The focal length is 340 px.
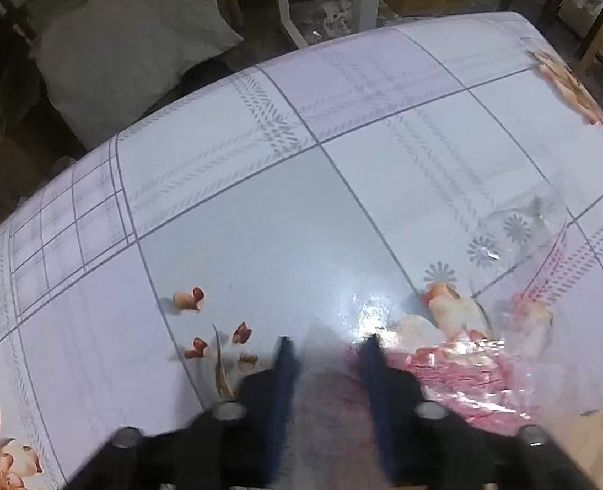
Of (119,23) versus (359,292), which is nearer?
(359,292)

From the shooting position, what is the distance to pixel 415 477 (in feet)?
0.20

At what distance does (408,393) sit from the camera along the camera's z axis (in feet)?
0.28

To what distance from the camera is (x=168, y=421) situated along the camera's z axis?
11.9 centimetres

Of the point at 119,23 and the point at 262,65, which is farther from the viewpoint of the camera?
the point at 119,23

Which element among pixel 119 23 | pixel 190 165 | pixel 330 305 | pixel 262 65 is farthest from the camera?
pixel 119 23

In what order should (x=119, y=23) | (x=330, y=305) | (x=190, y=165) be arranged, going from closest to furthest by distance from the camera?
(x=330, y=305)
(x=190, y=165)
(x=119, y=23)

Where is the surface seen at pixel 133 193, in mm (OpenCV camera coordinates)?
(-88, -28, 160)

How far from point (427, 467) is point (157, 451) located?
66mm

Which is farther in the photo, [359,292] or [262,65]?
[262,65]

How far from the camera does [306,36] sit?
894 mm

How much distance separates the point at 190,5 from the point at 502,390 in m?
1.00

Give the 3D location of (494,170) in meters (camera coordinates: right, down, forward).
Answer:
(0.095, -0.039, 0.146)

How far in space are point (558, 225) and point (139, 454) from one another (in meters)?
0.19

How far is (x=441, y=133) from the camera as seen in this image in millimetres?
155

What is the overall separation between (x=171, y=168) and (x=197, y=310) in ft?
0.25

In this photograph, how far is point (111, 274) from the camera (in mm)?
145

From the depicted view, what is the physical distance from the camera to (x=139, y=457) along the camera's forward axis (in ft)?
0.20

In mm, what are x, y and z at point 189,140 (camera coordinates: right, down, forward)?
(-60, -56, 168)

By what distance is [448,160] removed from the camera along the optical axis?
150 mm

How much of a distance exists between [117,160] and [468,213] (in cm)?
18.7

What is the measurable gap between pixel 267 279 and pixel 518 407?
0.391 ft

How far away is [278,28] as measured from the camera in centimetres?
90.9
